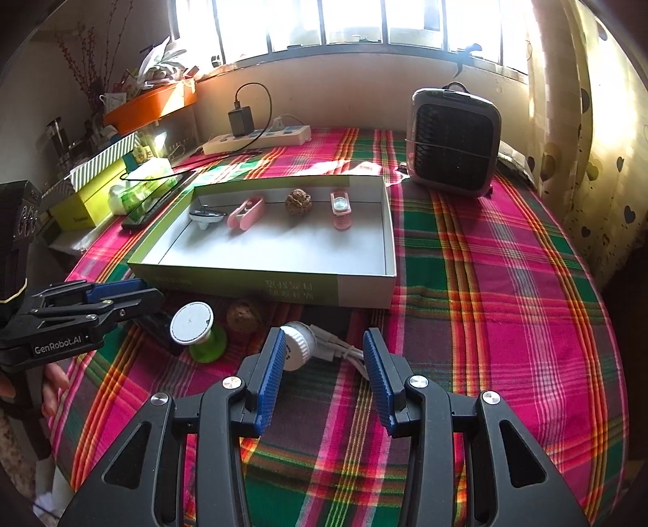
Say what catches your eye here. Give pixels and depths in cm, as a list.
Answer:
- walnut (299,202): 24.6 cm
- shallow box (263,284): 17.3 cm
- small heater (454,138): 22.7 cm

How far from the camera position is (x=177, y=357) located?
0.16 m

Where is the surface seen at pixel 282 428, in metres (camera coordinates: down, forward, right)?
(0.093, 0.127, -0.023)

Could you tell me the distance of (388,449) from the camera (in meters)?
0.11

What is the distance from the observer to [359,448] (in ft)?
0.38

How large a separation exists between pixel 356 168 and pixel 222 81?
19.45 inches

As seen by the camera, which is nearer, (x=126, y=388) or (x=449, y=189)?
(x=126, y=388)

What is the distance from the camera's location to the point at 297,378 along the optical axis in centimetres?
14.9

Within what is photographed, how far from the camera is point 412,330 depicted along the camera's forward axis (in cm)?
16.4

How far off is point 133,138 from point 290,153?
38.4 centimetres

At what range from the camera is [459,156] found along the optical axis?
0.24m

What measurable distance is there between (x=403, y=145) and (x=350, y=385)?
44.5 cm

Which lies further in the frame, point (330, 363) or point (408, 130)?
point (408, 130)

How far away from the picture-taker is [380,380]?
0.08 metres

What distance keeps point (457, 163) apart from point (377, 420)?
0.911 feet

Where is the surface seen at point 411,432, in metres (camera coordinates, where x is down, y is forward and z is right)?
(0.052, 0.065, 0.029)

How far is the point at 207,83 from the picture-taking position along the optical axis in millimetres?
485

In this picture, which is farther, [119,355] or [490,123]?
[490,123]
